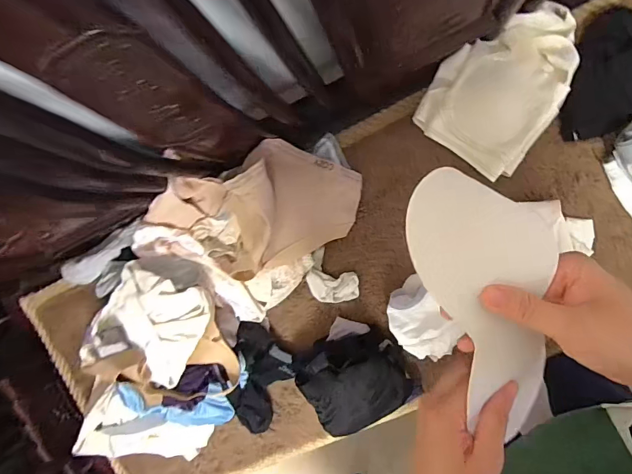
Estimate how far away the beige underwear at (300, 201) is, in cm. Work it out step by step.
Endpoints: (278, 139), (278, 266)
Physical size ≈ 20.0 cm
Size in the image = 266 - 139 = 127 px
Focal length ≈ 390 px
Distance from the camera = focal length * physical size / size in the image = 390 * 20.0 / 127 = 61.4 cm
